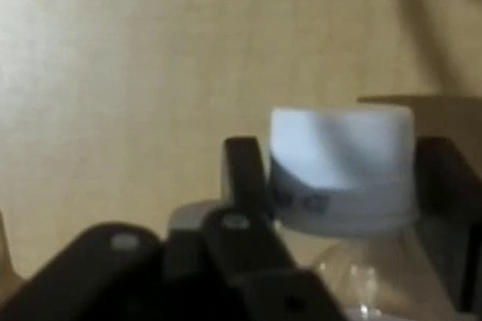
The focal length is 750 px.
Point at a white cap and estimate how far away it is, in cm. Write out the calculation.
Pixel: (340, 150)
Edges: (341, 110), (344, 237)
Span in pixels = √((344 - 341)² + (237 - 110)²) = 127 px
Actual span ≈ 2.6 cm
Distance = focal length × actual span / span in pixels = 750 × 2.6 / 127 = 15.4 cm
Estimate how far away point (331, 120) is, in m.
0.16
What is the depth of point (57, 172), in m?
0.21
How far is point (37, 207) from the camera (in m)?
0.21
